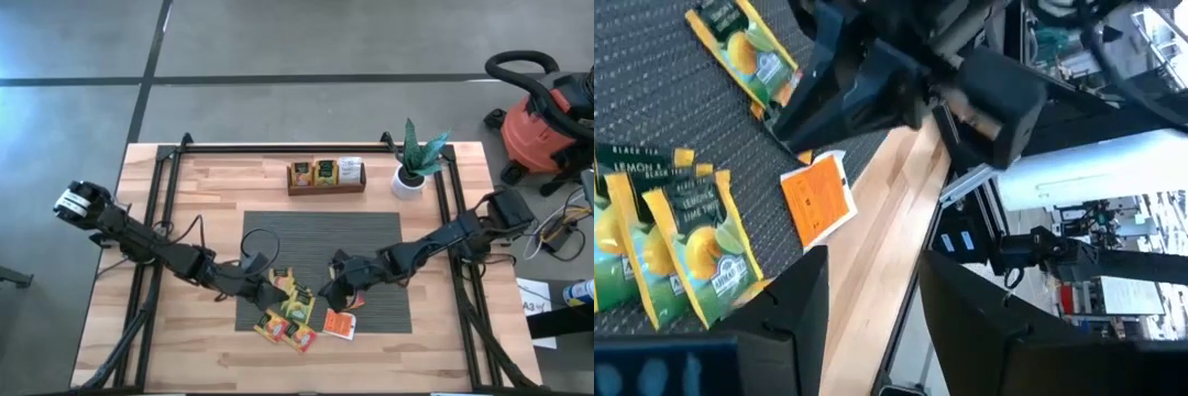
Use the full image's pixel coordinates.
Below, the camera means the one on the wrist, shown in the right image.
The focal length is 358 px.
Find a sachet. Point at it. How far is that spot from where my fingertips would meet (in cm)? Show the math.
Where the fingertips would meet: pixel (880, 263), depth ≈ 11.0 cm
Sachet: pixel (817, 200), depth ≈ 29.1 cm
Ahead = object depth - fingertip depth = 29.1 - 11.0 = 18.1 cm
Right of the fingertips ≈ -3.4 cm
Down from the fingertips ≈ -2.0 cm
Distance = √(ahead² + right² + down²) = √(18.1² + (-3.4)² + (-2.0)²) = 18.5 cm
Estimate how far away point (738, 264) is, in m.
0.218
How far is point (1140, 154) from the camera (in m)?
3.201
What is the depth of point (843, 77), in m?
0.217
